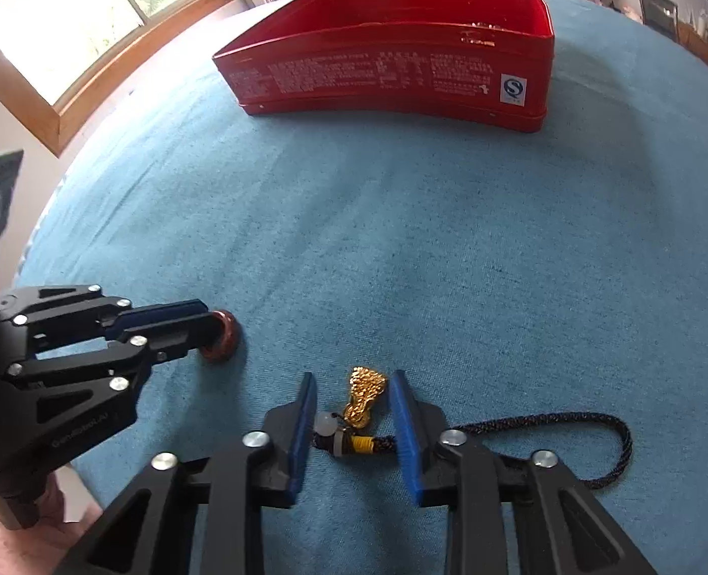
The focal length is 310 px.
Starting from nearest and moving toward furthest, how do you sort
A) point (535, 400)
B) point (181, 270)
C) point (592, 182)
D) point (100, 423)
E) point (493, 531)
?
point (493, 531), point (100, 423), point (535, 400), point (592, 182), point (181, 270)

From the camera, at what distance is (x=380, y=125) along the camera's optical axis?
0.603 ft

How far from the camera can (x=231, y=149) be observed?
0.22 meters

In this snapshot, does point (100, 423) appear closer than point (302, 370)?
Yes

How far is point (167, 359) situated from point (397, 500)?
0.12 metres

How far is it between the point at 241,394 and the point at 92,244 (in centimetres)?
27.7

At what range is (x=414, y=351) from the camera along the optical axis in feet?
0.41

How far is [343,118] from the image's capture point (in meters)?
0.20

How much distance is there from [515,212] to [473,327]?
64 millimetres

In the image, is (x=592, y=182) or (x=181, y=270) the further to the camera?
(x=181, y=270)

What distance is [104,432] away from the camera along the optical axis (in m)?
0.07

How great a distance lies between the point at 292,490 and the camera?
63 millimetres

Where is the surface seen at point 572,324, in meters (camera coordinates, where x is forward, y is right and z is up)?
(0.110, 0.095, -0.015)

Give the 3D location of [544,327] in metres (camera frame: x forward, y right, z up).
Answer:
(0.114, 0.081, -0.016)

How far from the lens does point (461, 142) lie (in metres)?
0.16

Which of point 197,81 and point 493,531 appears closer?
point 493,531

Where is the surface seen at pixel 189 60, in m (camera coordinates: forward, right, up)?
(0.447, -0.338, 0.477)

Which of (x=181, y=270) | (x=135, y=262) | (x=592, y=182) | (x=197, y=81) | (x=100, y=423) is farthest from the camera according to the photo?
(x=197, y=81)

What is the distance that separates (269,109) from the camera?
0.22 metres

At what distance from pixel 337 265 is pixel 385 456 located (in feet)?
0.30

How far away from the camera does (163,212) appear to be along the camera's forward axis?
21.5 centimetres

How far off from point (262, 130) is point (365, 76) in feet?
0.31

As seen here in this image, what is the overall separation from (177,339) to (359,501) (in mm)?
109
